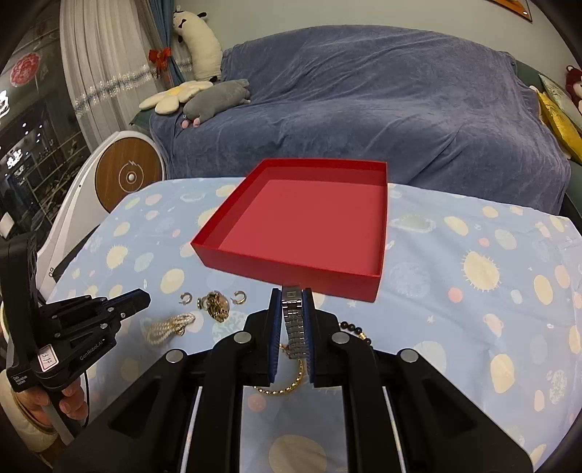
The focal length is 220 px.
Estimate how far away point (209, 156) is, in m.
1.038
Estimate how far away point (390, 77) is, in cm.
83.9
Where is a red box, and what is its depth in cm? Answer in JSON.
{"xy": [306, 222], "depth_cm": 34.7}
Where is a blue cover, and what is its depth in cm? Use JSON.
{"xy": [441, 107], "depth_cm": 71.9}
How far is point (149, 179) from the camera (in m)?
1.069
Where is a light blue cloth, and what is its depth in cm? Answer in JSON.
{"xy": [479, 285], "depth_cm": 20.6}
